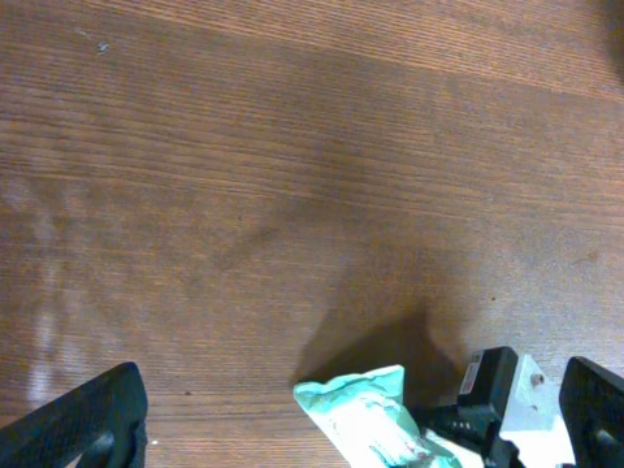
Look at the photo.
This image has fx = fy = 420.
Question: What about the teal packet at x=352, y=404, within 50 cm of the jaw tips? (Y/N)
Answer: Y

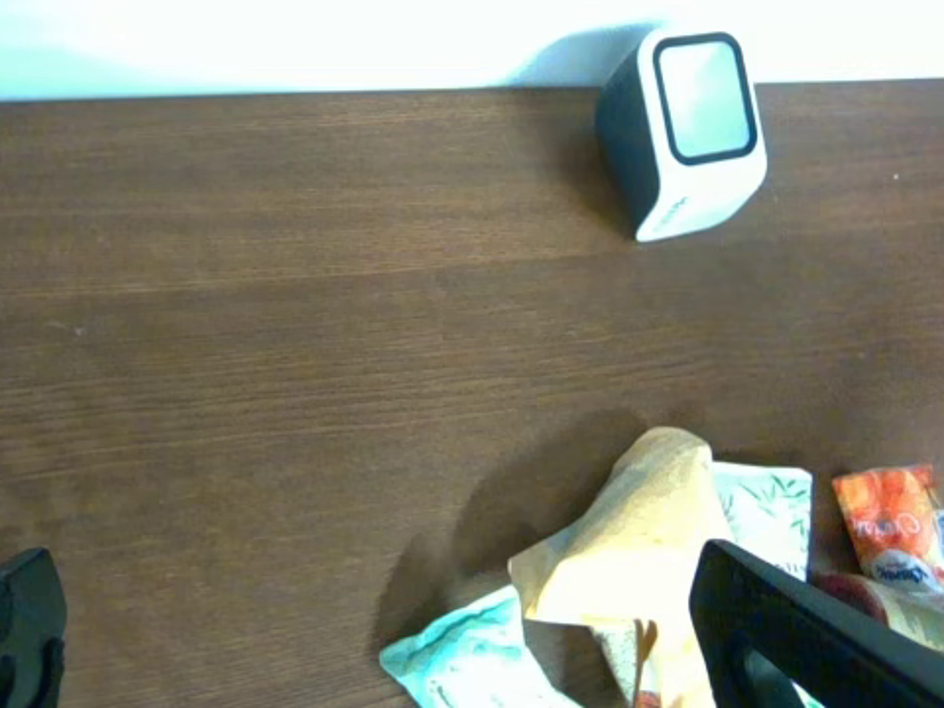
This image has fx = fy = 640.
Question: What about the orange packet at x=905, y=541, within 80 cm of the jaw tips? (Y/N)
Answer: Y

